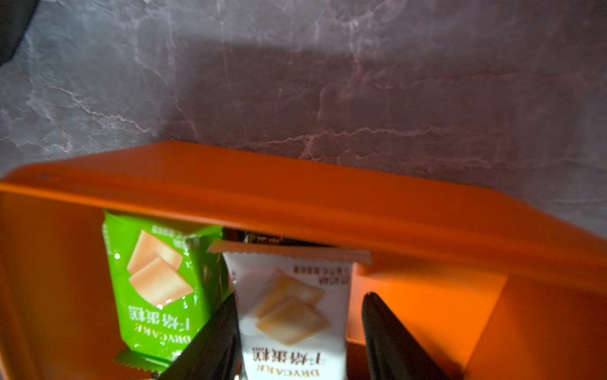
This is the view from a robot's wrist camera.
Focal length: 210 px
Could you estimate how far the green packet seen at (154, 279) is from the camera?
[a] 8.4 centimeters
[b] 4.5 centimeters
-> [a]
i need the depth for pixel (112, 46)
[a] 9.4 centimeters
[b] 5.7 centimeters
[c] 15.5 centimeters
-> [a]
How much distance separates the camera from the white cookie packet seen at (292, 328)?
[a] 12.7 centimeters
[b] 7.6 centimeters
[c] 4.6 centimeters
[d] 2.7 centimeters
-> [b]
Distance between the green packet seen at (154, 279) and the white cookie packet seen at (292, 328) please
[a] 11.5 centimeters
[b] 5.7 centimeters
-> [b]
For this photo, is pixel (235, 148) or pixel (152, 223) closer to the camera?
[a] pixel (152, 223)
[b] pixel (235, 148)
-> [a]
